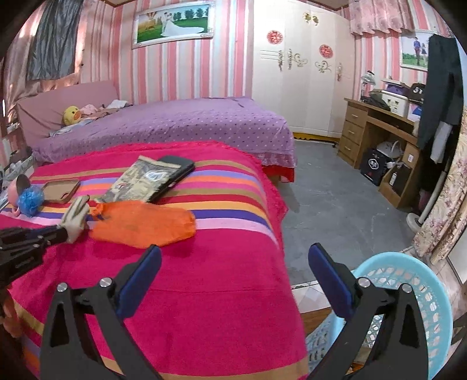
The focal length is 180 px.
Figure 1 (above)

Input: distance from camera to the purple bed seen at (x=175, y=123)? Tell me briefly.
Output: I'd estimate 915 millimetres.
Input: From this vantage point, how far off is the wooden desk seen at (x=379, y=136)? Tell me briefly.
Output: I'd say 1411 millimetres.
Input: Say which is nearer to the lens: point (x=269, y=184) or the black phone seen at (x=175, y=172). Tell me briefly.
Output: The black phone seen at (x=175, y=172), I think.
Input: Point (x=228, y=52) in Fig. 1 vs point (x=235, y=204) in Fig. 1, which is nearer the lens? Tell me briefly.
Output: Point (x=235, y=204) in Fig. 1 is the nearer one.
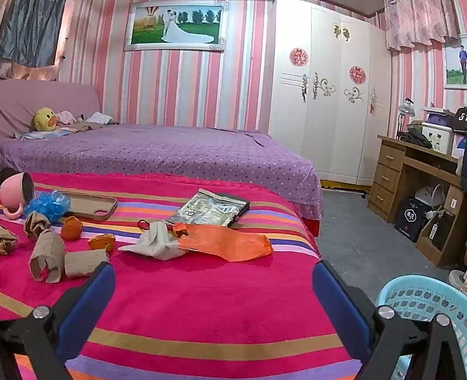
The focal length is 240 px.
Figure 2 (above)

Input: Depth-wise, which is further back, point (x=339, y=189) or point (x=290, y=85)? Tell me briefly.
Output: Point (x=339, y=189) is the more distant one.
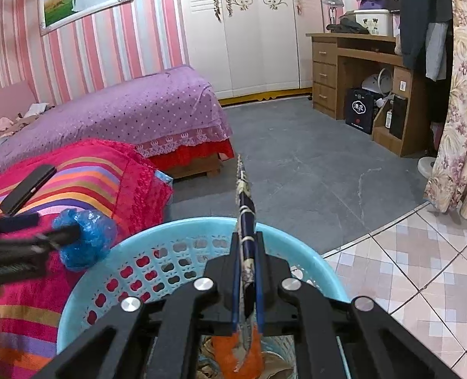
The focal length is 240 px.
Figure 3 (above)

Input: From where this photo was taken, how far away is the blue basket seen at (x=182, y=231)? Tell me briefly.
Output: 254 millimetres from the camera.
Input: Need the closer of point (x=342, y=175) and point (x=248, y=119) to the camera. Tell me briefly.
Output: Point (x=342, y=175), I think.
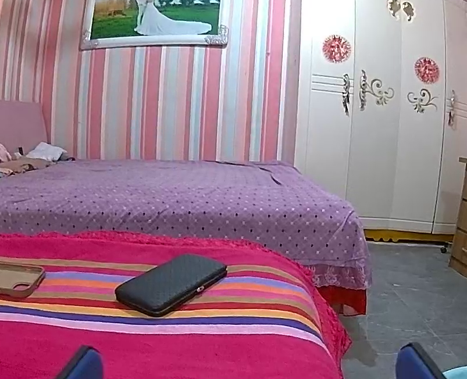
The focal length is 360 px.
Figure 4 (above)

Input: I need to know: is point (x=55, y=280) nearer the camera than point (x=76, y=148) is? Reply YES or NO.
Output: YES
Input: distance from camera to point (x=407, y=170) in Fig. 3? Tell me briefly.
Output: Approximately 1086 millimetres.
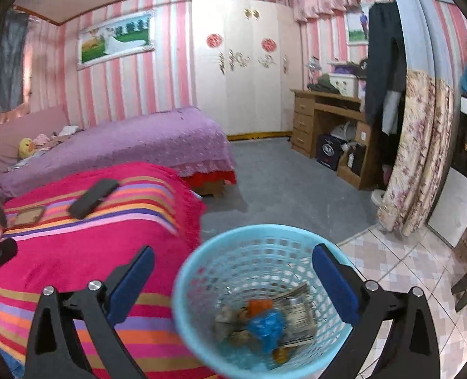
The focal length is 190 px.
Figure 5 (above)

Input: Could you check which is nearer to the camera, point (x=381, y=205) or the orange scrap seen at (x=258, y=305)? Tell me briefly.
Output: The closer one is the orange scrap seen at (x=258, y=305).
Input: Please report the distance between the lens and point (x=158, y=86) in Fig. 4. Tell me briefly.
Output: Roughly 3048 millimetres.
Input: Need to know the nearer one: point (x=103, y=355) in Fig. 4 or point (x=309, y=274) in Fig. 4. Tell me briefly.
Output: It looks like point (x=103, y=355) in Fig. 4 is nearer.
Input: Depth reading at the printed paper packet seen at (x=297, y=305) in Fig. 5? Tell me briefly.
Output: 310 millimetres from the camera.
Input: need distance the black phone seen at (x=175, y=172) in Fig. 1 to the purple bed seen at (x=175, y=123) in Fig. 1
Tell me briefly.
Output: Around 773 millimetres.
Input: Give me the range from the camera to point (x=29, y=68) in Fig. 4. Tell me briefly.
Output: Its depth is about 2847 millimetres.
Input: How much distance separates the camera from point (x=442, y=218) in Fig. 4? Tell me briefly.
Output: Close to 2564 millimetres.
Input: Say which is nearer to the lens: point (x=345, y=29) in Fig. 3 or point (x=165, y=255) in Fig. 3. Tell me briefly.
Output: That would be point (x=165, y=255) in Fig. 3.
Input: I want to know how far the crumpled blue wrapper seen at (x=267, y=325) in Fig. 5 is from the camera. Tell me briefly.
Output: The crumpled blue wrapper seen at (x=267, y=325) in Fig. 5 sits about 291 millimetres away.
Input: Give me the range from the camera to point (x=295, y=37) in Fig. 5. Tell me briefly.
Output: Roughly 2085 millimetres from the viewpoint.
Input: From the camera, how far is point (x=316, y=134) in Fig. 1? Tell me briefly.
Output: Around 2356 millimetres.
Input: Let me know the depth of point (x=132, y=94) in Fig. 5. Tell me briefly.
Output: Roughly 2402 millimetres.
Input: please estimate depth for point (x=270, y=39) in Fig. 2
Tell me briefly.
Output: 2501 millimetres, roughly.
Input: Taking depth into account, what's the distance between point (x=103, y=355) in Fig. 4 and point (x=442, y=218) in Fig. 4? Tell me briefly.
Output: Just about 2909 millimetres.
